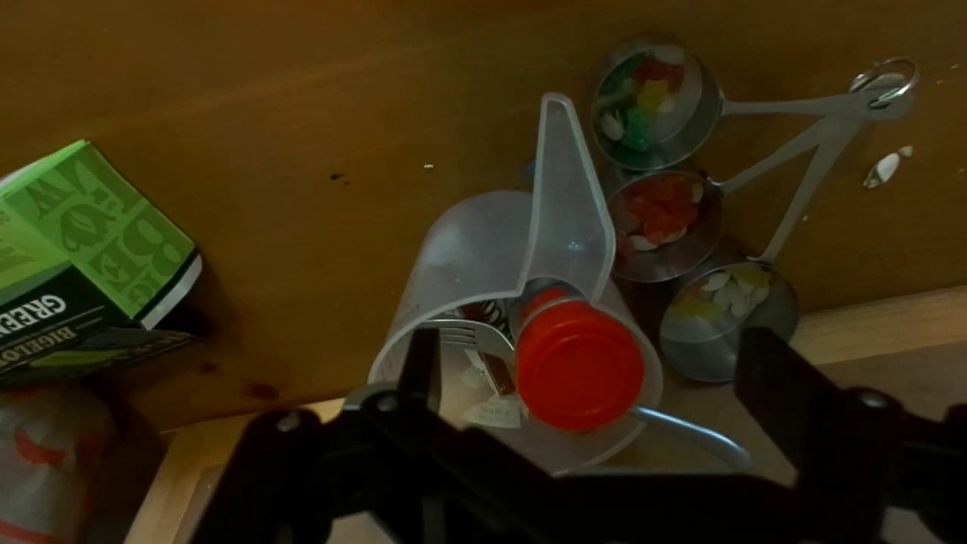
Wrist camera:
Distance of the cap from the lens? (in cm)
Its depth is about 22.2 cm.
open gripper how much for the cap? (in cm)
I'd estimate 5.6 cm.
